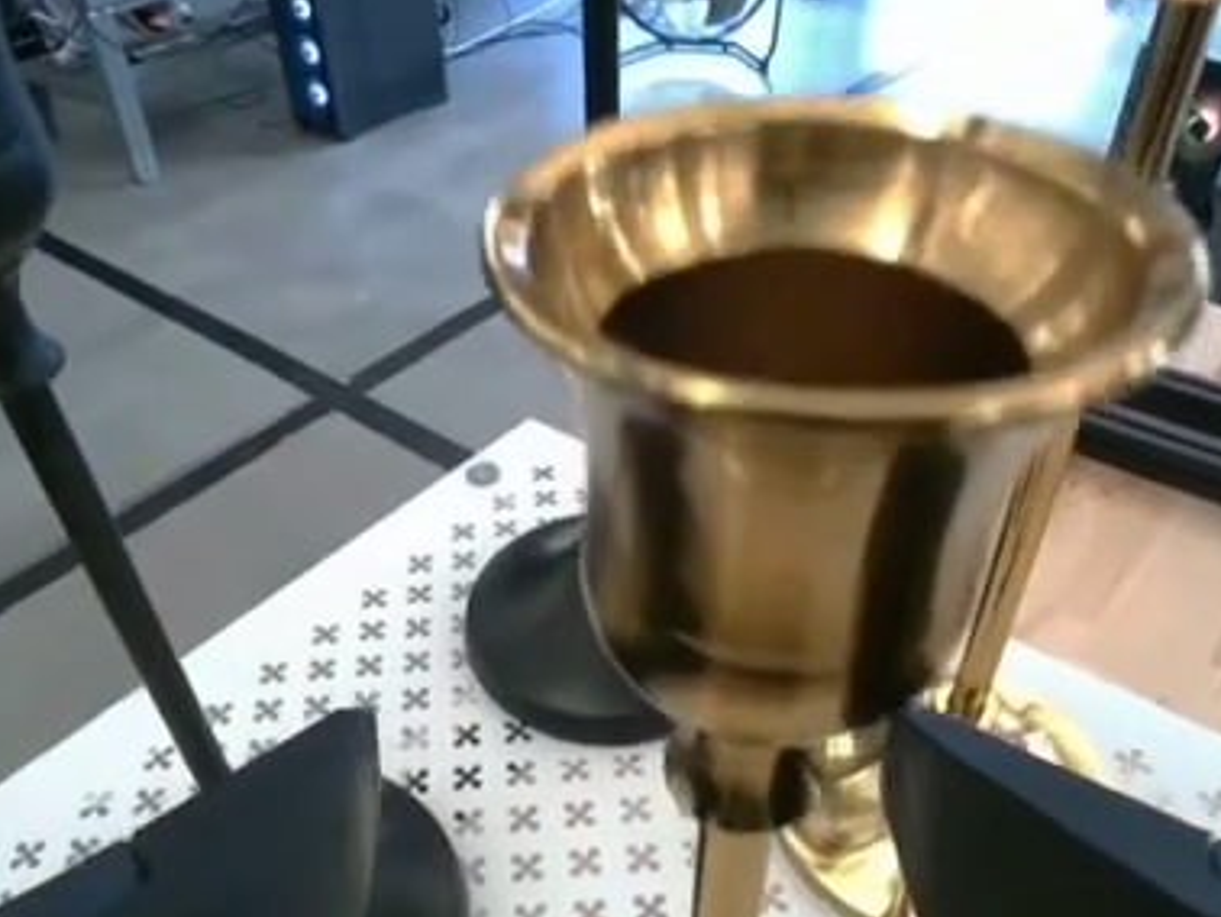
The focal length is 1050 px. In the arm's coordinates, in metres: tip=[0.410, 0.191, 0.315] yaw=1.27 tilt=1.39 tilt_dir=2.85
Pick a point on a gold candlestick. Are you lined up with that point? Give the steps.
Gold candlestick: at (841, 285)
Going straight down, the gripper lands at: (639, 765)
Gap right in the picture ≈ 0.018 m
Gap up in the picture ≈ 0.009 m
Picture right, in the arm's axes = (cos(yaw), sin(yaw)) = (cos(1.27), sin(1.27)) = (0.296, 0.955)
Picture up, in the arm's axes = (-sin(yaw), cos(yaw)) = (-0.955, 0.296)
Move = gap right × picture right + gap up × picture up = 0.018 × (0.296, 0.955) + 0.009 × (-0.955, 0.296) = (-0.003, 0.020) m
Goal = tip + move = (0.410, 0.191) + (-0.003, 0.020) = (0.407, 0.211) m
Distance to move = √((-0.003)² + 0.020²) = 0.02022 m
Lined up (within 0.02 m)? 0.02022 ≥ 0.02, so no
